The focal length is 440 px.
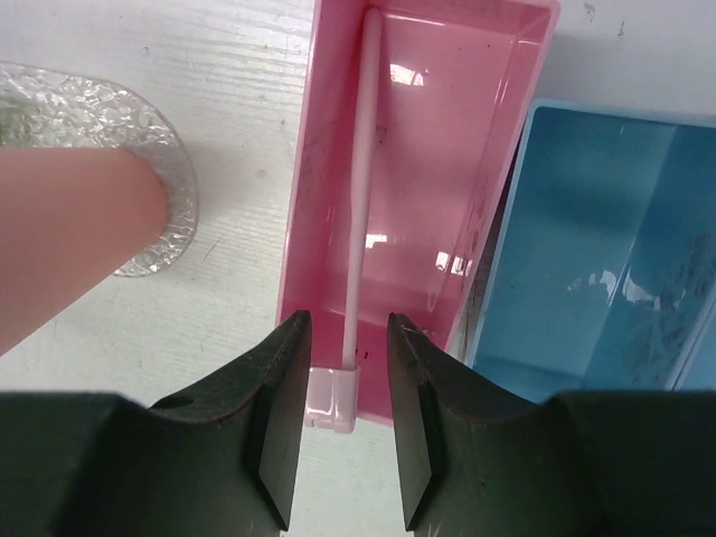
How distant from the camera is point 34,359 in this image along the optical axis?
32.9 cm

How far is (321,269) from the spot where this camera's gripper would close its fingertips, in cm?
8.9

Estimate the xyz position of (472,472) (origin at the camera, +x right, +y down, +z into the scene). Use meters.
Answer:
(0.014, 0.025, 0.053)

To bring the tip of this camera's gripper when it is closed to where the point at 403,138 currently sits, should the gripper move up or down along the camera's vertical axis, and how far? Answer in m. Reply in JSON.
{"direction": "up", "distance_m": 0.082}

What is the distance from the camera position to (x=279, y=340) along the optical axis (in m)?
0.112

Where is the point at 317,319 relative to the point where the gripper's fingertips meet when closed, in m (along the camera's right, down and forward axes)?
(-0.018, 0.009, 0.087)

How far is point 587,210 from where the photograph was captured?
211mm

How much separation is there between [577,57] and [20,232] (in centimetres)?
23.2

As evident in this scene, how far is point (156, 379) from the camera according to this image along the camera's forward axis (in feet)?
1.025

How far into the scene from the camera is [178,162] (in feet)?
0.803

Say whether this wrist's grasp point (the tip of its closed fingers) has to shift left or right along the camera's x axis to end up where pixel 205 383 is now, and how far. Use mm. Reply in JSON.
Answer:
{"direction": "left", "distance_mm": 26}

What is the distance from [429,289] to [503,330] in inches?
1.87

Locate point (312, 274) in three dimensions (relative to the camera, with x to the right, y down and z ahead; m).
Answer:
(-0.022, 0.004, 0.223)

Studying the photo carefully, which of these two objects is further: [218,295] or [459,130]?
[218,295]

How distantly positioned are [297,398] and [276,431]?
27mm

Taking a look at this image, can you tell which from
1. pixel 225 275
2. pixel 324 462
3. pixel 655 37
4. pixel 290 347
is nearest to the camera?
pixel 290 347

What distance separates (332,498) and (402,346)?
0.262m

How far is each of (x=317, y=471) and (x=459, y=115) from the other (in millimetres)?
256

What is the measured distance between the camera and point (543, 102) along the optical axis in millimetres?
137

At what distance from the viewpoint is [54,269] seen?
0.167 metres

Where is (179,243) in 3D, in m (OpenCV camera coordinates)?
(-0.106, -0.014, 0.264)

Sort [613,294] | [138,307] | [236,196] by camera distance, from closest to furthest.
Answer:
[613,294] < [236,196] < [138,307]

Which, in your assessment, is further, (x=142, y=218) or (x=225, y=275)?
(x=225, y=275)

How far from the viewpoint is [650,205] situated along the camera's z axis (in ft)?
0.661

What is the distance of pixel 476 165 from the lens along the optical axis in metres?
0.212

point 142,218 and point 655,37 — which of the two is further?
point 142,218

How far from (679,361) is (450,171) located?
0.403ft
